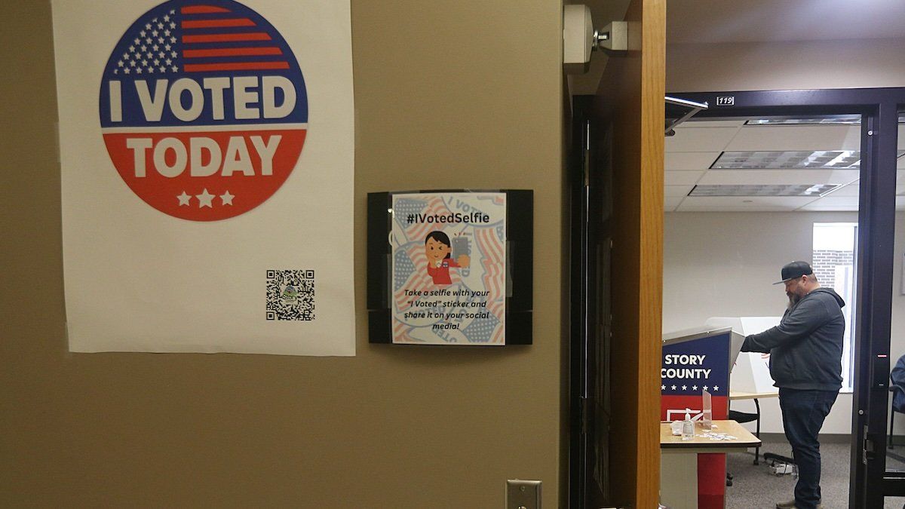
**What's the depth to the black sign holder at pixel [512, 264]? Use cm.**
148.5 centimeters.

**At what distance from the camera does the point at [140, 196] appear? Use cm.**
156.5 centimeters.

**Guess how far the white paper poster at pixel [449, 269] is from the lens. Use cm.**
149.1 centimeters.

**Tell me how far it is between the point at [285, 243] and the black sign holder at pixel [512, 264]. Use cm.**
46.1 centimeters.

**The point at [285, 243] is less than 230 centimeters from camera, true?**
Yes.

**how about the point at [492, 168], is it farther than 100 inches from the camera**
No.

